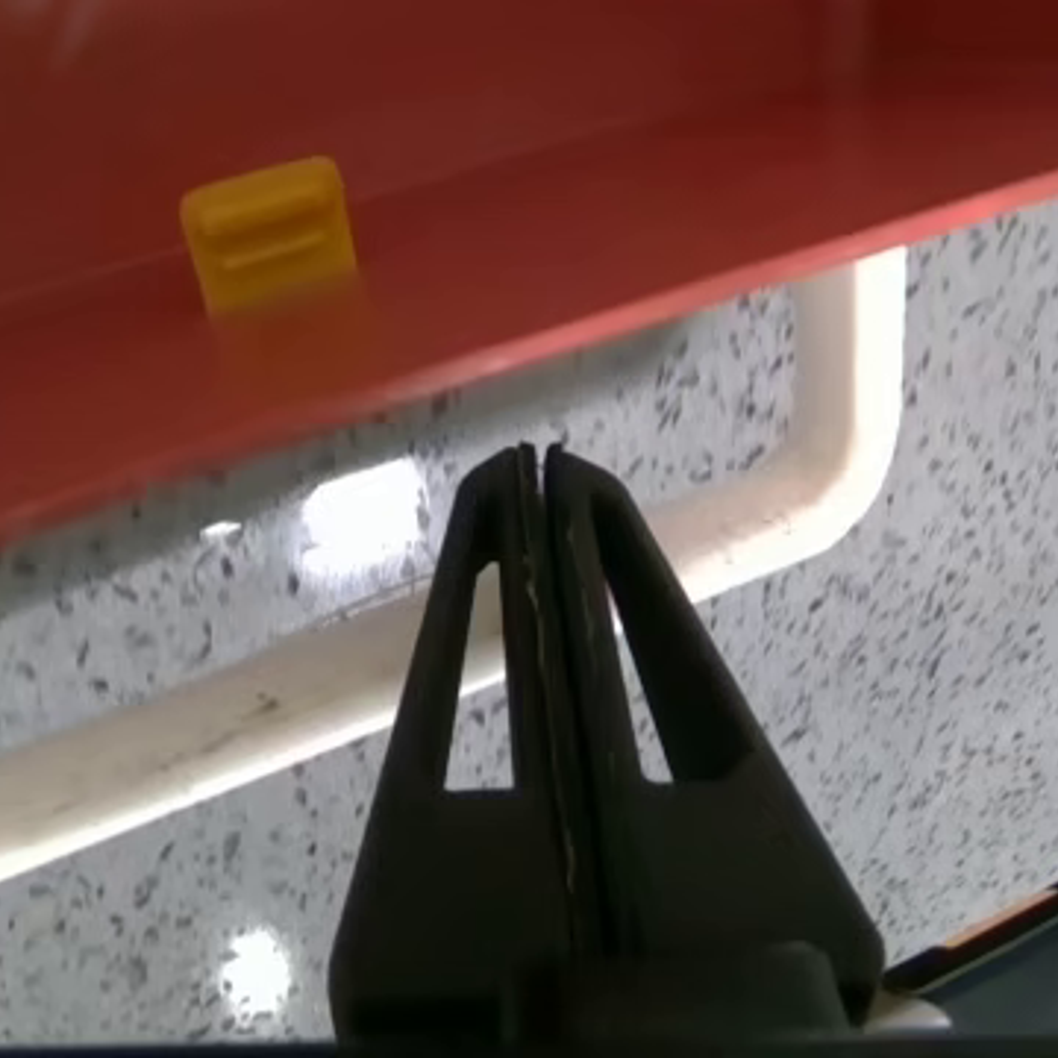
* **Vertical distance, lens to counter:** 13.4 centimetres
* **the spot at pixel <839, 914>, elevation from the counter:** 9.7 centimetres
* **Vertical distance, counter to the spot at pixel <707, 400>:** 0.0 centimetres
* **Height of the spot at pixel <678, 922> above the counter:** 9.4 centimetres
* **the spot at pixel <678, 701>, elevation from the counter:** 7.0 centimetres
